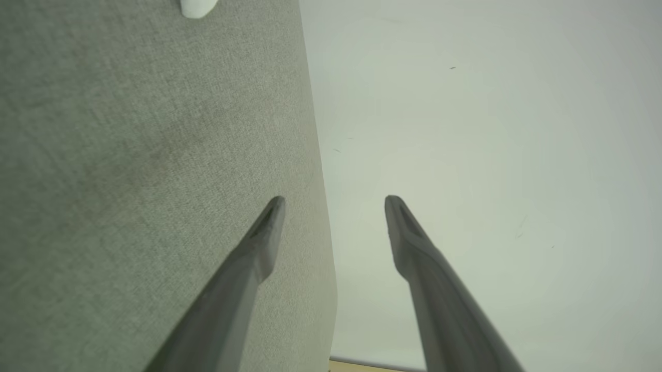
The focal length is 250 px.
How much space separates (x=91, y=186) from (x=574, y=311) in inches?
40.58

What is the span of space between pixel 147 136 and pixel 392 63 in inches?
19.66

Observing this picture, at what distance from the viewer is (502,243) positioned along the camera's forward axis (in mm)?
621

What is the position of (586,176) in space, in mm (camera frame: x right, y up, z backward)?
(545, 44, -510)

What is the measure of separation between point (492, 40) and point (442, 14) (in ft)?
0.35

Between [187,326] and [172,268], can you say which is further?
[172,268]

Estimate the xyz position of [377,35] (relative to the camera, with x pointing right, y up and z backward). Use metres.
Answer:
(0.089, 0.311, -0.474)

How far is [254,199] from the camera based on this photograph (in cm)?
20.6

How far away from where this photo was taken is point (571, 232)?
22.57 inches

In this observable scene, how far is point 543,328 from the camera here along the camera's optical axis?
0.72m

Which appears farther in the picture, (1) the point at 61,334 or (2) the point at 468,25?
(2) the point at 468,25

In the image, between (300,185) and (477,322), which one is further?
(300,185)

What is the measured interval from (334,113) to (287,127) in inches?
12.10

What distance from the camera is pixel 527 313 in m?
0.71

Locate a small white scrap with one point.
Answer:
(196, 8)

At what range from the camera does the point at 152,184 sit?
0.12m

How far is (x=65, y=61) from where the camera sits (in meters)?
0.08

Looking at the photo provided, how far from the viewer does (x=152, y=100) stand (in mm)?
114
